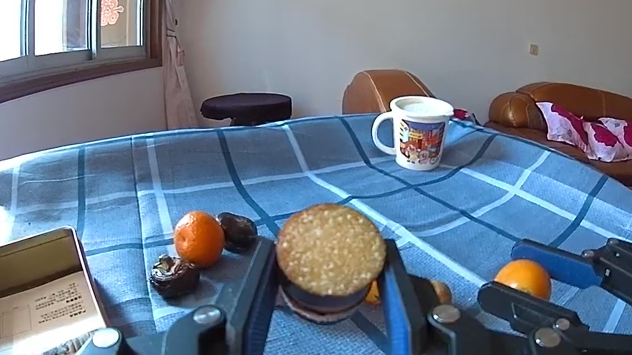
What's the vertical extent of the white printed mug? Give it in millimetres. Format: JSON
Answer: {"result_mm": 91}
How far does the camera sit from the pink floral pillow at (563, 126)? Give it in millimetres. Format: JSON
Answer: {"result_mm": 1954}
